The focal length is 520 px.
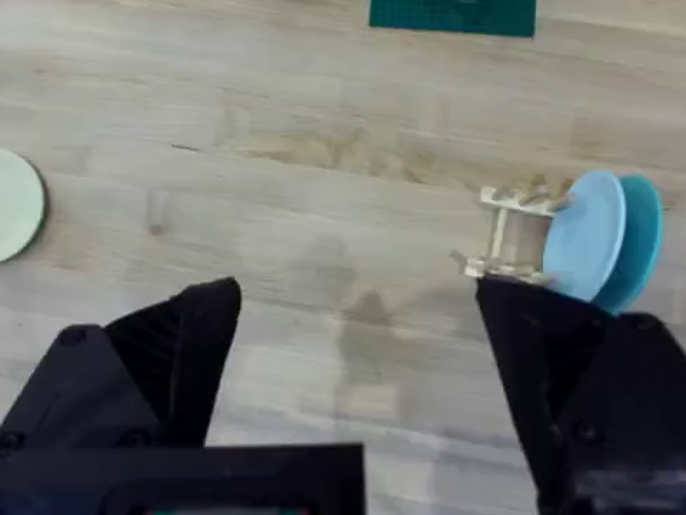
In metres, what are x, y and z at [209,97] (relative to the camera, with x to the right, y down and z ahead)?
(-0.132, -0.158, 0.518)

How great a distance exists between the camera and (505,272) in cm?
45.8

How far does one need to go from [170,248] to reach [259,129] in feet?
0.469

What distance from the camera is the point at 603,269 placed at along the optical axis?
365mm

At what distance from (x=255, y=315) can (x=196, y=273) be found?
2.72 inches

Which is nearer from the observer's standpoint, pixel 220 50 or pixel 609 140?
pixel 609 140

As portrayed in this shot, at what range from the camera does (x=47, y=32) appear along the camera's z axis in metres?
0.540

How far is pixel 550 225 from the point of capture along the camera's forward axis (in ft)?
1.529

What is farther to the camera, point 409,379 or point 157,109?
point 157,109

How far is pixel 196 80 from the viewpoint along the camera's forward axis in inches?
20.54

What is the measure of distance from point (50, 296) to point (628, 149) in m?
0.564

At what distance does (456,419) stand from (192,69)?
16.59 inches

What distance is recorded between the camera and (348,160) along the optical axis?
50.0cm

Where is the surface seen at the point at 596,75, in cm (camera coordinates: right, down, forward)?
(24.2, -17.4, 49.1)

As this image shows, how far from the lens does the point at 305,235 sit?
1.626 ft

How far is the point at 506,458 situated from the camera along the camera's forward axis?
18.07 inches

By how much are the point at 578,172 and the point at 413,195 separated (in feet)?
0.506

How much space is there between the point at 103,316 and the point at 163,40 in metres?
0.281

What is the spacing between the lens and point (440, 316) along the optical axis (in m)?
0.477

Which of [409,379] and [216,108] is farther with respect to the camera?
[216,108]

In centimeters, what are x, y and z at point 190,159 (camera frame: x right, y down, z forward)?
(-14.8, -9.6, 51.3)
